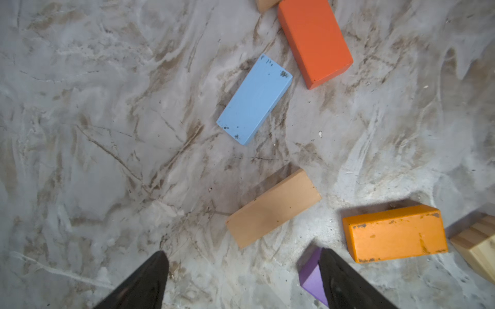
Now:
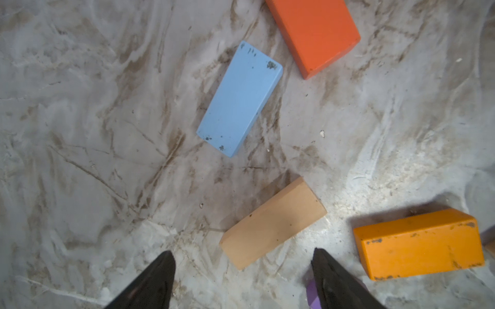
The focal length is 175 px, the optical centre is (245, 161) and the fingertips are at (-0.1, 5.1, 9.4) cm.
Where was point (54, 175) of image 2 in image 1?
[74, 152]
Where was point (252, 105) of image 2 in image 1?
[266, 104]
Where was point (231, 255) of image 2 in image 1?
[235, 234]
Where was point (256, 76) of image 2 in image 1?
[271, 81]
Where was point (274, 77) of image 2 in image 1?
[285, 83]
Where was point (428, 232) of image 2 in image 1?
[403, 220]
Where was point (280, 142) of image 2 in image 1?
[285, 138]
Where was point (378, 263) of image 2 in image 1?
[362, 246]
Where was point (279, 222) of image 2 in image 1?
[280, 205]
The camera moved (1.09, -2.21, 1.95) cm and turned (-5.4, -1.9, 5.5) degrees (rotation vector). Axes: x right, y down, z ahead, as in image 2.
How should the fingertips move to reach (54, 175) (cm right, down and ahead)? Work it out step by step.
Same point in image 1: (74, 152)
Lens distortion: small
Without the rotation = (74, 152) rotated by (5.4, 1.9, -5.5) degrees = (83, 152)
Parallax in x = 83 - 54 = 29 px
Pixels from centre = 83 - 245 = -162 px
Depth = (focal length * move right - pixels from centre * move ahead) / parallax = (175 * 1.09 - (-162) * 1.95) / 29 = (190.75 - (-315.9)) / 29 = 506.65 / 29 = 17.5 cm
Right of the camera: about -19.1 cm
Down from the camera: about 1.2 cm
Offset = (right, down, depth) - fingertips = (-19.1, 1.2, 17.5) - (-0.1, 5.1, 9.4) = (-19.0, -3.9, 8.1) cm
Between the fingers? no
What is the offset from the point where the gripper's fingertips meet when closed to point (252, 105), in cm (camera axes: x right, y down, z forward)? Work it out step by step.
Same point in image 1: (266, 104)
Lens distortion: small
Without the rotation = (266, 104) rotated by (5.4, 1.9, -5.5) degrees = (266, 83)
Parallax in y = 83 - 105 = -22 px
Pixels from centre = 83 - 161 = -78 px
Depth = (focal length * move down - pixels from centre * move ahead) / parallax = (175 * (-2.21) - (-78) * 1.95) / (-22) = (-386.75 - (-152.1)) / (-22) = -234.65 / (-22) = 10.7 cm
Right of the camera: about 0.5 cm
Down from the camera: about -3.2 cm
Offset = (right, down, depth) - fingertips = (0.5, -3.2, 10.7) - (-0.1, 5.1, 9.4) = (0.6, -8.3, 1.3) cm
Between the fingers? no
